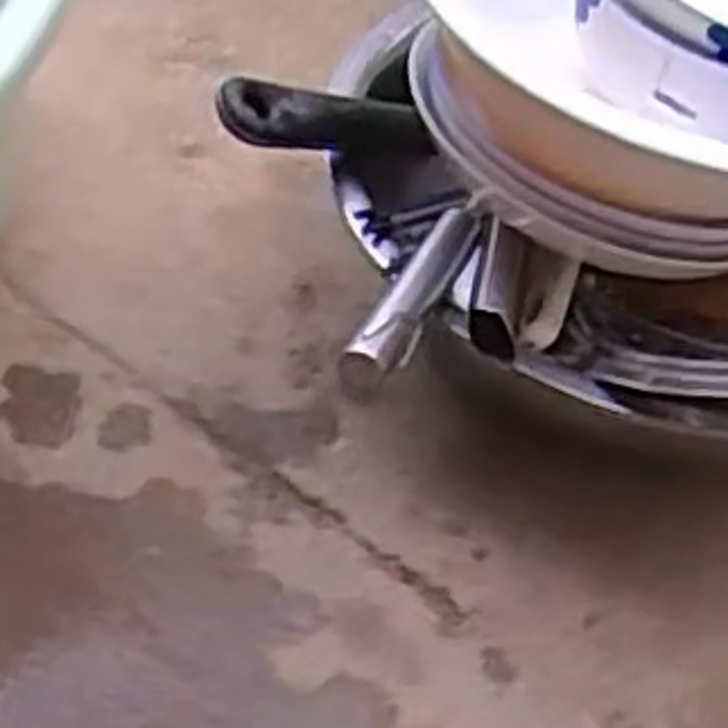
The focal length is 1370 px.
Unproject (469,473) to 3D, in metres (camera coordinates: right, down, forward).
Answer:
(0.049, 0.050, 0.628)

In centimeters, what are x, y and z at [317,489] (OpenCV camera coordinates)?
(-2.1, 5.7, 62.7)

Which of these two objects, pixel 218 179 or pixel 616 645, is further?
pixel 218 179

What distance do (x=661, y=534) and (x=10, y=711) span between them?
0.288 meters

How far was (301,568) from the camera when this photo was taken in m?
0.605

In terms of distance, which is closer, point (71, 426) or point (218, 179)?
point (71, 426)

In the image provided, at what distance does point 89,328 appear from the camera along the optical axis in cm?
68.9

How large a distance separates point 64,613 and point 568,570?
0.219 meters

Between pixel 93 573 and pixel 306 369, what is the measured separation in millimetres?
146

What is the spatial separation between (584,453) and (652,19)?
0.208 metres

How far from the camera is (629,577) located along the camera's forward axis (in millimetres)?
601

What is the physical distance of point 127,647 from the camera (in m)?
0.592

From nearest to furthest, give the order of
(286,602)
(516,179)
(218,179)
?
(516,179) < (286,602) < (218,179)

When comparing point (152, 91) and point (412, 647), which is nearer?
point (412, 647)

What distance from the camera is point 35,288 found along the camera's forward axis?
0.705m

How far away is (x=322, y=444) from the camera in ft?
2.101

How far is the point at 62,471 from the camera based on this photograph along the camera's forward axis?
0.635m

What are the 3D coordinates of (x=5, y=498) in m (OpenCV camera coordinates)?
(-0.159, 0.060, 0.631)

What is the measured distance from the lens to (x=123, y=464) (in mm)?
637

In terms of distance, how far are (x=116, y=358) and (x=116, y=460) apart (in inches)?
2.42

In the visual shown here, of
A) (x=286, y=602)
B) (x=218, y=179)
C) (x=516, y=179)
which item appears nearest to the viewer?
(x=516, y=179)

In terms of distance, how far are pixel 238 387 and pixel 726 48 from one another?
0.956ft

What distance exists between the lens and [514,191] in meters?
0.541
